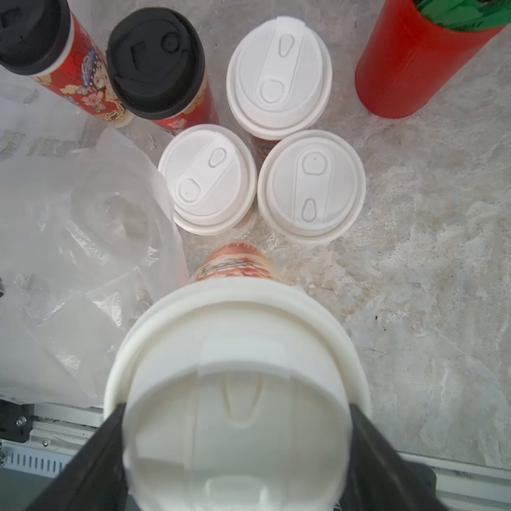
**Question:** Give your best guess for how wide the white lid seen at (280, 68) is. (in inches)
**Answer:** 3.5in

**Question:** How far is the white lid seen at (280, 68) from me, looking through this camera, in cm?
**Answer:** 23.7cm

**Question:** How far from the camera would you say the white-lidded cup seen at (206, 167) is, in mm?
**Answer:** 243mm

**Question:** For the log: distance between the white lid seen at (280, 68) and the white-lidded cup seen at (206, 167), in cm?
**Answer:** 9.7cm

